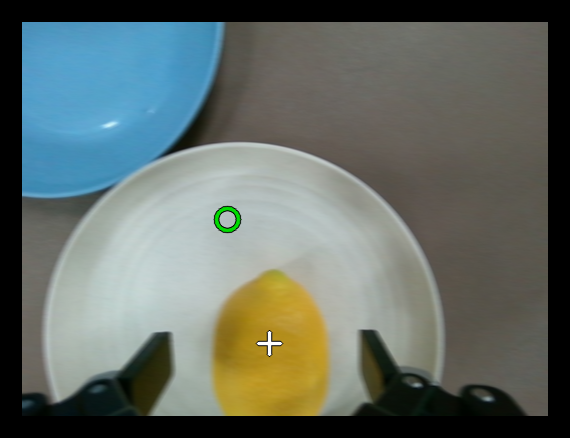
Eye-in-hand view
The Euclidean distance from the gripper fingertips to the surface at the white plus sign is 0.4 cm.
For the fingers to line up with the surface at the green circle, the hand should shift 2.5 cm left.
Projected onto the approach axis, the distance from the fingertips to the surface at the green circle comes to 3.7 cm.
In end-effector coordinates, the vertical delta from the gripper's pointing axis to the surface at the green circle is 5.6 cm up.
